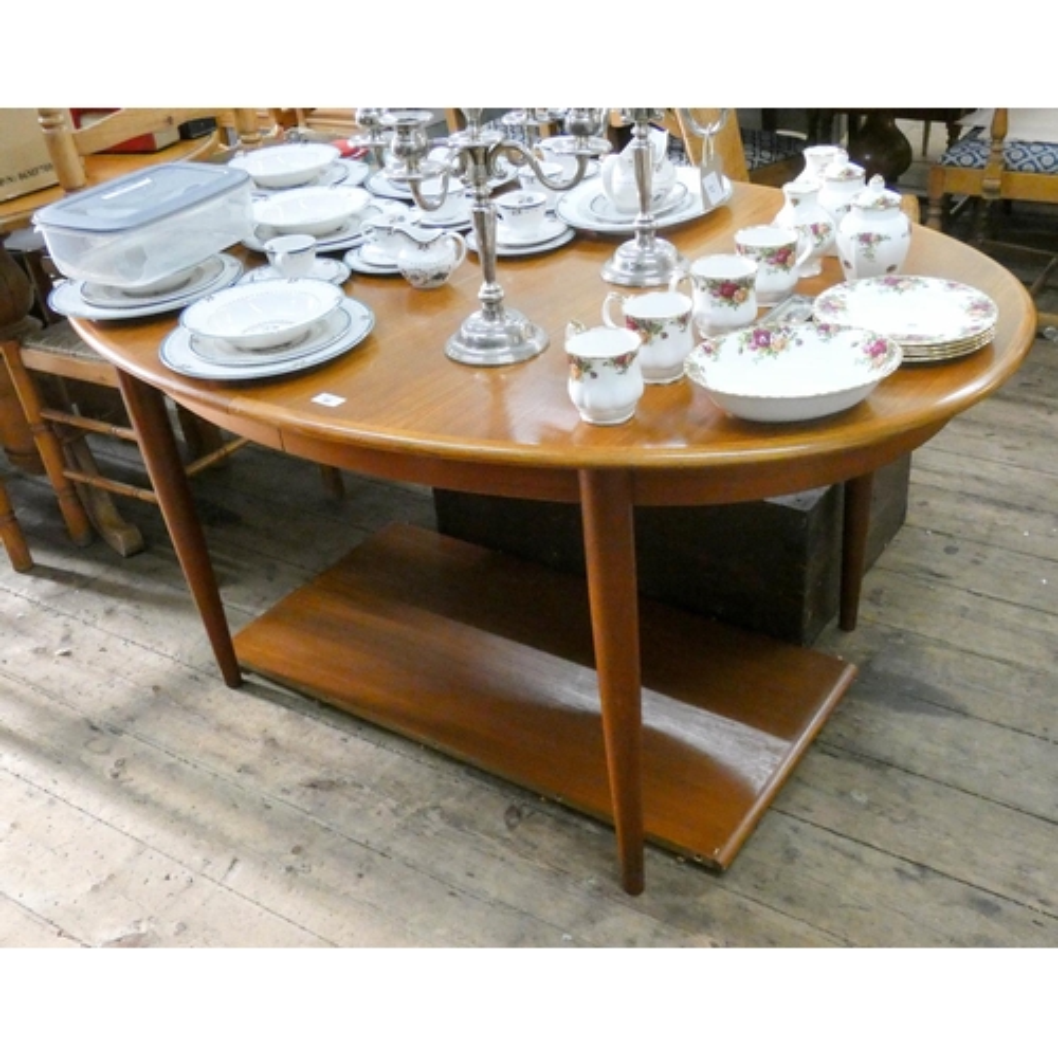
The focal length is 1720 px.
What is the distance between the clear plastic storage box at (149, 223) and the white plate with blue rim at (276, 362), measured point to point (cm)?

approx 29.6 centimeters

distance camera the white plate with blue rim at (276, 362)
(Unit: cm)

Roughly 202.6 centimeters from the viewpoint.

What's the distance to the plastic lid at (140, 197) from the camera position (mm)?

Close to 2243 millimeters.

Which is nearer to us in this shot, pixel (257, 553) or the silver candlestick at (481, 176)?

the silver candlestick at (481, 176)

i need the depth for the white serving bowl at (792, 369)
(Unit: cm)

Its depth is about 189.3 centimeters.

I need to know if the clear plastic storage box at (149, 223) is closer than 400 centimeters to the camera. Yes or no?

Yes.

